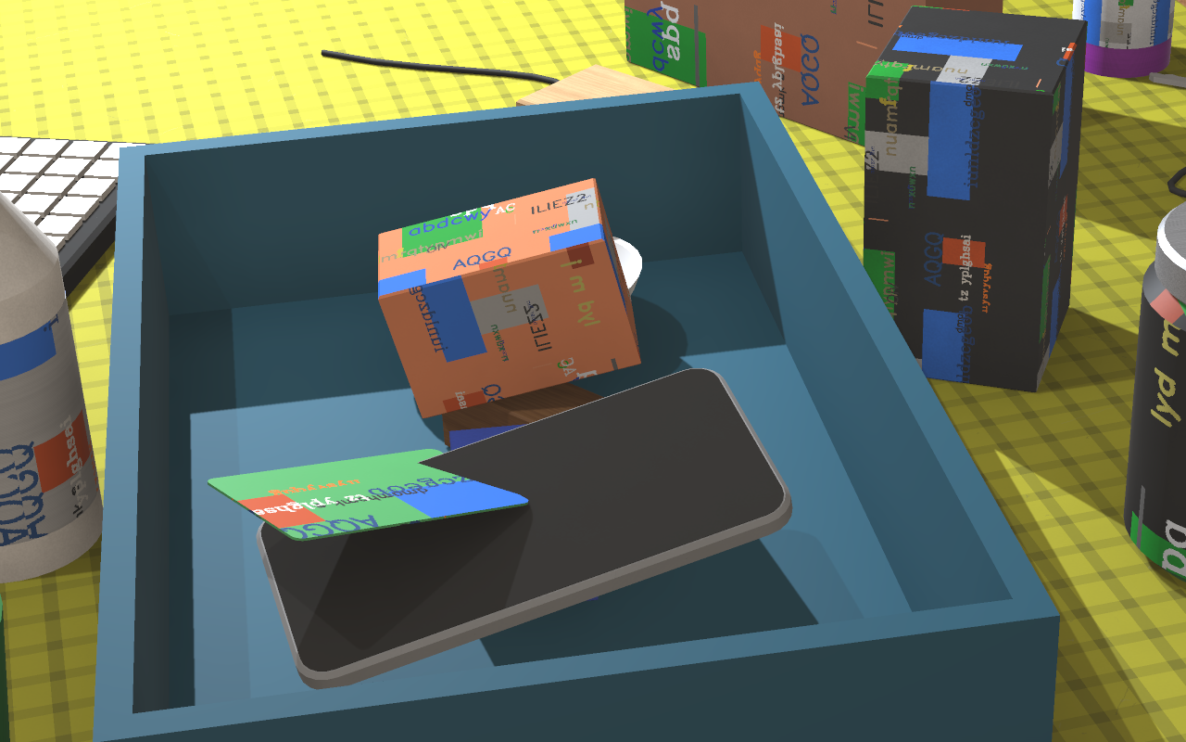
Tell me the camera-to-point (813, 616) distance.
About 76.5 cm.
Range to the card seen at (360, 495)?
It's roughly 72.2 cm from the lens.
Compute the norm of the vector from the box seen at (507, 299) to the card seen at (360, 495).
Estimated: 11.4 cm.
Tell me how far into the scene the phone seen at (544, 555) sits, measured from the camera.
Maybe 71.8 cm.
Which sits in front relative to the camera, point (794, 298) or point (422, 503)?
Looks like point (422, 503).
